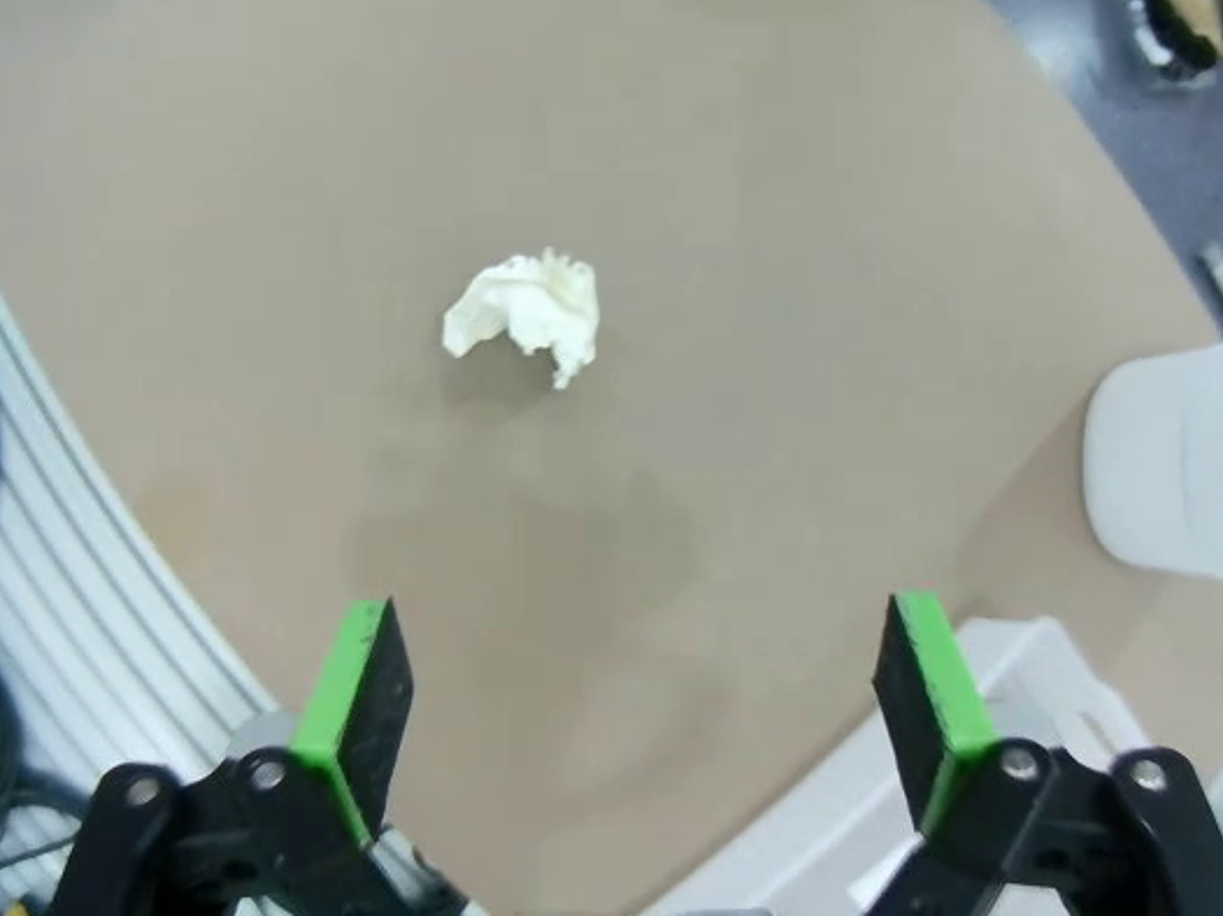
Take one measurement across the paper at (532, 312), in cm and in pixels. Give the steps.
Physical size ≈ 6.5 cm
Edges: (465, 290), (593, 332)
Apparent size = √((593 - 465)² + (332 - 290)²) = 135 px
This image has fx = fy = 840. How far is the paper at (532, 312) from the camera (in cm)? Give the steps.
Distance from the camera = focal length · physical size / apparent size = 840 · 6.5 / 135 = 40.4 cm
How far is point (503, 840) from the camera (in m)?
0.39
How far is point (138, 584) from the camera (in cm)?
49.1
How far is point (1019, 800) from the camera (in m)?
0.08
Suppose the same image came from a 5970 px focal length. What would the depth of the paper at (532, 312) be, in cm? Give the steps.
Distance from the camera = focal length · physical size / apparent size = 5970 · 6.5 / 135 = 287.4 cm
